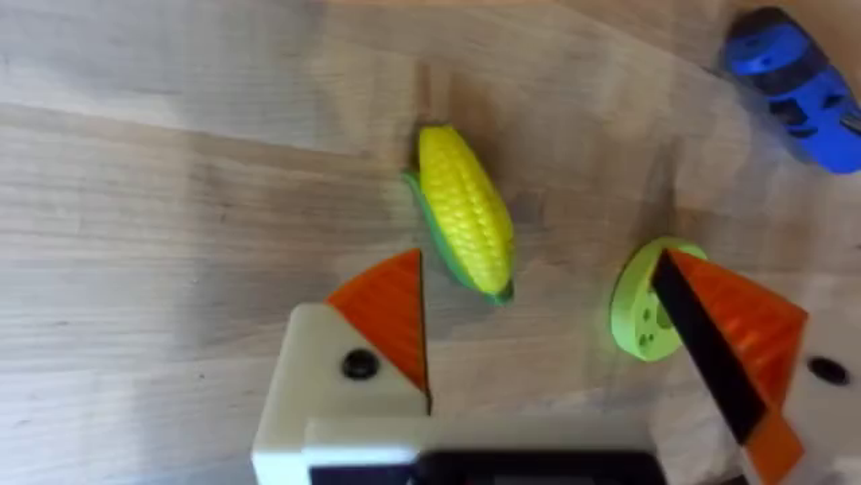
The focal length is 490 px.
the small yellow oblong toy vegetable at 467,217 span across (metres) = 0.035
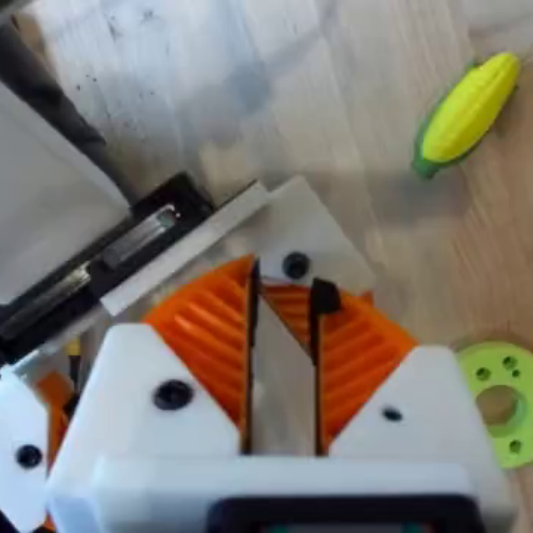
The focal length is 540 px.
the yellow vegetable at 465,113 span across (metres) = 0.033
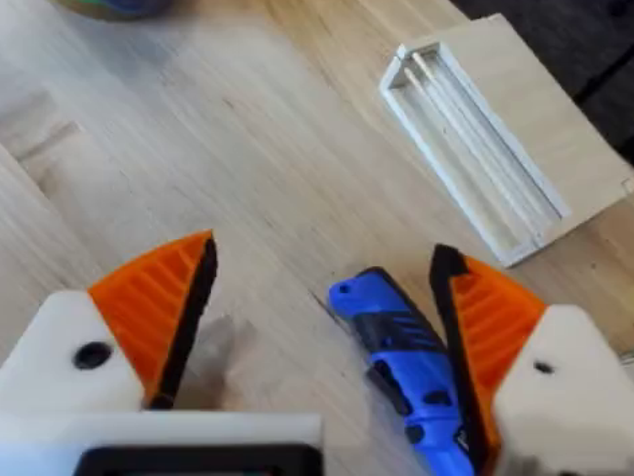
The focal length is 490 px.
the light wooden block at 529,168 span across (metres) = 0.120
